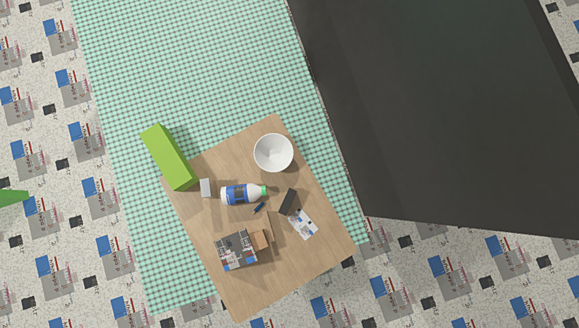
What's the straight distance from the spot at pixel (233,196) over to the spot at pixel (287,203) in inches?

About 6.3 in

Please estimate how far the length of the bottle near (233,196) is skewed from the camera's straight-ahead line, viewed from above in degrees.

About 82 deg

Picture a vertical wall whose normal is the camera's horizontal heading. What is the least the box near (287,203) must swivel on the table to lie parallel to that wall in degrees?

About 65 deg

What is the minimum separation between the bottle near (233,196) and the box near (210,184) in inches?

About 0.9 in

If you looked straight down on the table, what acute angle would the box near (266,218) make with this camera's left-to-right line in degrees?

About 74 deg

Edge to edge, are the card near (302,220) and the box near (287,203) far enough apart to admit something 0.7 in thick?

No

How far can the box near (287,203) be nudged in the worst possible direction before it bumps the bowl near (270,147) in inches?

About 2.2 in

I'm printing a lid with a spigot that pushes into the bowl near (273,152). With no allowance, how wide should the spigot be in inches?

About 4.5 in

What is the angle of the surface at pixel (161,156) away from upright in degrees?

About 90 deg

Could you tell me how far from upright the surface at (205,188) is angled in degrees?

About 90 deg

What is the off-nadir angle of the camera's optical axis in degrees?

About 8 deg

